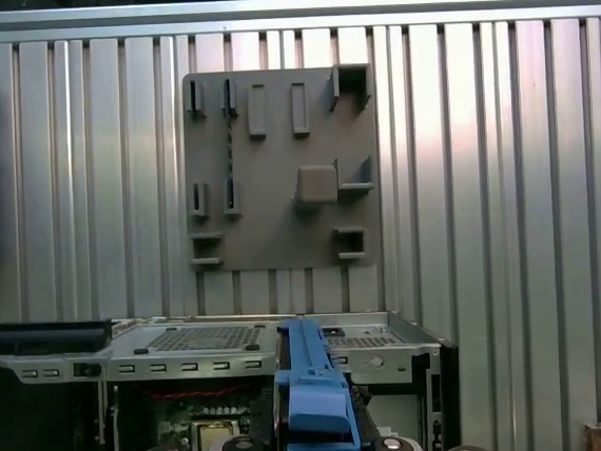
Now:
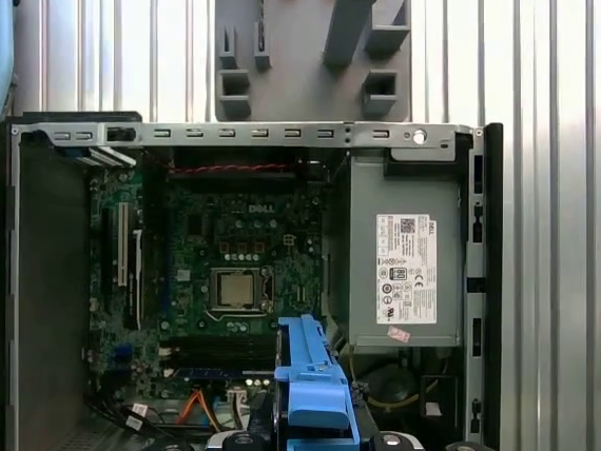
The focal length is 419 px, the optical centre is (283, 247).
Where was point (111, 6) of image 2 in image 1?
[83, 159]
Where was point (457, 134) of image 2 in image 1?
[413, 357]
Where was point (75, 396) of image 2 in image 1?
out of view
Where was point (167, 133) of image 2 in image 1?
[131, 368]
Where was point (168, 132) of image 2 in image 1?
[132, 367]
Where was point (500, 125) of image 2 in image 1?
[454, 349]
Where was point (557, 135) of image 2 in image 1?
[526, 270]
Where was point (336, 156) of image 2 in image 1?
hidden
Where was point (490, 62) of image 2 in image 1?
[458, 201]
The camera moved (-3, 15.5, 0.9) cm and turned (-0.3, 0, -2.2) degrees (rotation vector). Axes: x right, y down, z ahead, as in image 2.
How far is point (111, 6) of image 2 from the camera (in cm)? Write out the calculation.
In image 1: (83, 159)
Lens distortion: small
Without the rotation = (83, 159) rotated by (0.3, 0, 2.2) degrees = (86, 149)
Shift in y = 149 − 6 = 143 px
Pixels from centre = 149 − 247 = -98 px
Depth = (focal length × move down − pixels from centre × move ahead) ÷ shift = (419 × 15.5 − (-98) × 0.9) ÷ 143 = (6494.5 − (-88.2)) ÷ 143 = 6582.7 ÷ 143 = 46.0 cm
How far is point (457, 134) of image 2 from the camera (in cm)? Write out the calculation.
In image 1: (413, 357)
Lens distortion: small
Without the rotation = (413, 357) rotated by (0.3, 0, 2.2) degrees = (409, 360)
Shift in y = 360 − 134 = 226 px
Pixels from centre = 360 − 247 = 113 px
Depth = (focal length × move down − pixels from centre × move ahead) ÷ shift = (419 × 15.5 − 113 × 0.9) ÷ 226 = (6494.5 − 101.7) ÷ 226 = 6392.8 ÷ 226 = 28.3 cm
